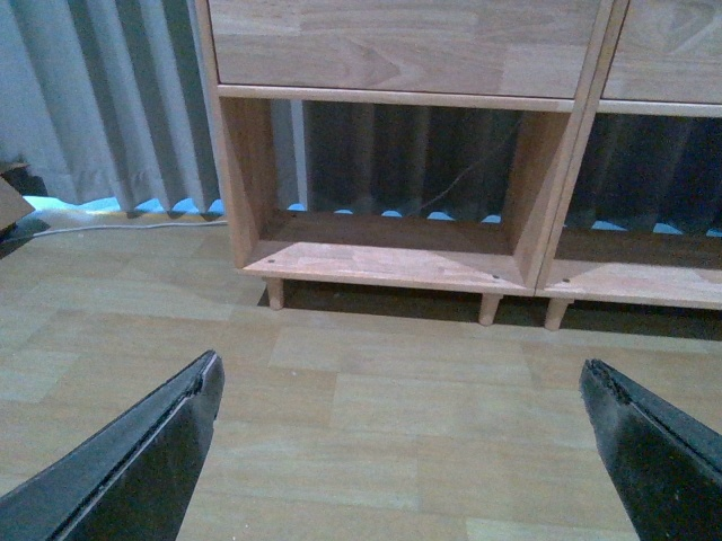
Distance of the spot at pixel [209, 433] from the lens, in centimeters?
Roughly 9cm.
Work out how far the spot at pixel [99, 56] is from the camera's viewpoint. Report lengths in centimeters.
Roughly 106cm.
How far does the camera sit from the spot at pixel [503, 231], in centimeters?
Roughly 113cm.
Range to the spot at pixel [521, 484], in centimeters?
Roughly 67cm.
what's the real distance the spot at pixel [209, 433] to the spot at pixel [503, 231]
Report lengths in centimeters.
Roughly 112cm.
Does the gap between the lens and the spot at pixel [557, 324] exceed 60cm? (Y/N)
Y.
